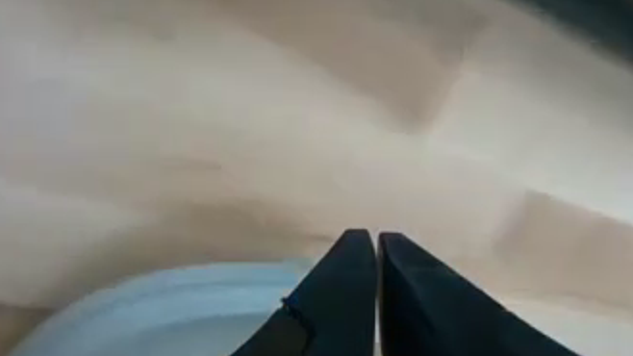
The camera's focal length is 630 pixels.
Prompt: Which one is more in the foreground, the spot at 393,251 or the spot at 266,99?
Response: the spot at 393,251

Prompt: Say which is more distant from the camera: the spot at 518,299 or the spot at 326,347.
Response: the spot at 518,299

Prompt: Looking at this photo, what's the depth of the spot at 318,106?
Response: 0.202 m

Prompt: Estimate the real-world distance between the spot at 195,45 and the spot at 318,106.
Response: 0.044 m

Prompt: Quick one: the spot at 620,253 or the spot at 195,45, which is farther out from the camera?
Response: the spot at 620,253

